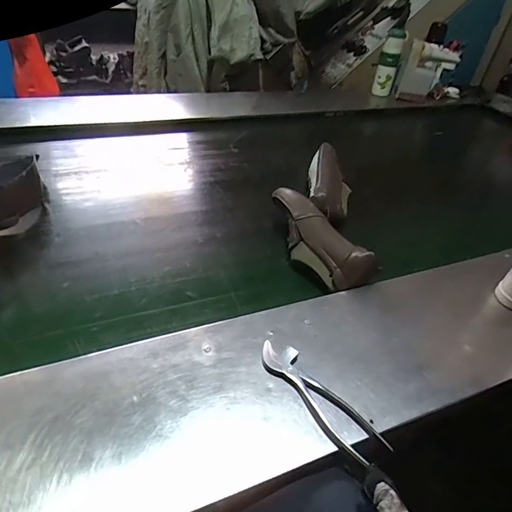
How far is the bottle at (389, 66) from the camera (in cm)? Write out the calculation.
Opposite edges: (398, 27), (379, 96)
True size: about 25.4 cm
Size in pixels = sqrt((398 - 379)^2 + (96 - 27)^2) = 72 px
Focal length: about 380 px
Depth = focal length * true size / size in pixels = 380 * 25.4 / 72 = 134.1 cm
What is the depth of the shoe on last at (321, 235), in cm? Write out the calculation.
Opposite edges: (272, 193), (372, 277)
True size: about 24.2 cm
Size in pixels = sqrt((372 - 272)^2 + (277 - 193)^2) = 131 px
Depth = focal length * true size / size in pixels = 380 * 24.2 / 131 = 70.2 cm
